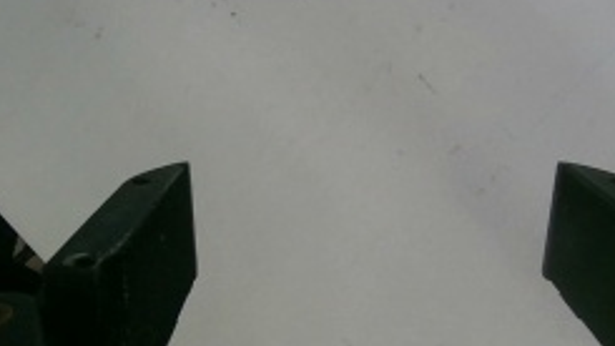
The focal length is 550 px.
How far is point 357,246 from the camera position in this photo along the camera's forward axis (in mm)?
313

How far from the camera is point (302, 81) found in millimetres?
313

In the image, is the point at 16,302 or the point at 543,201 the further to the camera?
the point at 543,201

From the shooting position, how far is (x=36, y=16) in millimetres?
330

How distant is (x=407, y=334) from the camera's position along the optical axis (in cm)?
31.2

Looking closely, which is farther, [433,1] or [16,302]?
[433,1]

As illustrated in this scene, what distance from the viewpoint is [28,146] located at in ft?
1.096

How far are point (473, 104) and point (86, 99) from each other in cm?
22.6

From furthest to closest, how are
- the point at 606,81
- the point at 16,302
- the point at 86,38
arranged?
the point at 86,38 → the point at 606,81 → the point at 16,302

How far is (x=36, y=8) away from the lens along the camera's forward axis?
0.330m

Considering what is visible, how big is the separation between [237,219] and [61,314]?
253 mm

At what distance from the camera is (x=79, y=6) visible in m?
0.327

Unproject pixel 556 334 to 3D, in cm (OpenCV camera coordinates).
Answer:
(13.9, 9.1, 30.2)

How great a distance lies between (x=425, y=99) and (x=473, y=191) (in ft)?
0.192

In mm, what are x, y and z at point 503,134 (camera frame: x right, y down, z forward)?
(109, -22, 301)

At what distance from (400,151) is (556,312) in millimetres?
125

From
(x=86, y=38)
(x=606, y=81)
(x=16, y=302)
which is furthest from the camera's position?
(x=86, y=38)

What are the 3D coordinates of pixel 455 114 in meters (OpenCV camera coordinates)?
(0.083, -0.033, 0.304)

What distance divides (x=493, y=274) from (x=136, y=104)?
22.8cm

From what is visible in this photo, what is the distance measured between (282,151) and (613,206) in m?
0.243

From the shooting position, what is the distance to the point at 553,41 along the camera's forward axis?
0.972ft

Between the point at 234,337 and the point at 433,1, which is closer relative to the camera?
the point at 433,1

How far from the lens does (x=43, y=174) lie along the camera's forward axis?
33.3 centimetres
